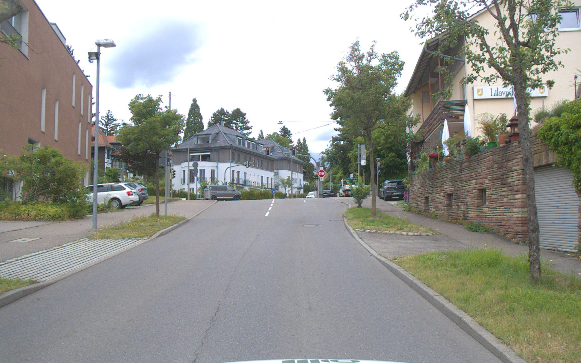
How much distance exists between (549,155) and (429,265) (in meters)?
5.95

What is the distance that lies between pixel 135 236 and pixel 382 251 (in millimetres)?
7502

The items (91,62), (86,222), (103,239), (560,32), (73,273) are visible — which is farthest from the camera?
(86,222)

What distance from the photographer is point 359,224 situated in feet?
51.0

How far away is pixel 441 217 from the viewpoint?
63.9 feet

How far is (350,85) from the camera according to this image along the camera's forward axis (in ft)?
59.5

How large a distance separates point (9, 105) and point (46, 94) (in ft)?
21.7

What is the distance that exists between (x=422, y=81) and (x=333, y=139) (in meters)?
37.3

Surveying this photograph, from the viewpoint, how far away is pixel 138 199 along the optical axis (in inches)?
1109

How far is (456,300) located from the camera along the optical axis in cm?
590

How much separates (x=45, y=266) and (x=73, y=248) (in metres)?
2.70

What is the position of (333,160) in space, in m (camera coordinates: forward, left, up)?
(72.38, -5.60, 2.59)

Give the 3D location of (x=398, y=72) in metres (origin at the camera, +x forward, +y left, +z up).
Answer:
(18.38, -3.89, 3.81)

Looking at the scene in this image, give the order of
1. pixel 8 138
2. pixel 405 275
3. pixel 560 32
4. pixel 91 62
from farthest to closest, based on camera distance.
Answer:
pixel 8 138
pixel 91 62
pixel 405 275
pixel 560 32

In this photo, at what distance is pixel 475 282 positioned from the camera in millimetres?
6463

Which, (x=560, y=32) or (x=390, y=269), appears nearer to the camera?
(x=560, y=32)

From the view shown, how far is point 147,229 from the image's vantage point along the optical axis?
15588 millimetres

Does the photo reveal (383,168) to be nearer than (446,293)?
No

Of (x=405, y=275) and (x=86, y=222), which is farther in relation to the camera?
(x=86, y=222)

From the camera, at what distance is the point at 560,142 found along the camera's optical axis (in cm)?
1120

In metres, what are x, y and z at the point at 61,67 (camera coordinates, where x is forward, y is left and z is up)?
(32.91, 15.75, 7.16)

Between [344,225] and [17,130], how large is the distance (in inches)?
693

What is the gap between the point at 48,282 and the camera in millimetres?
7704
